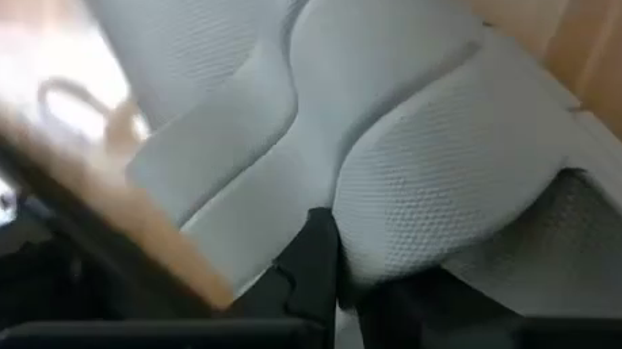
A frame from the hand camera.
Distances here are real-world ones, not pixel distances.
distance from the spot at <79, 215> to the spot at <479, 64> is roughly 21.2 centimetres
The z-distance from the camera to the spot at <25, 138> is 25.7 centimetres.
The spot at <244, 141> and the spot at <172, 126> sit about 2.6 centimetres from each other.
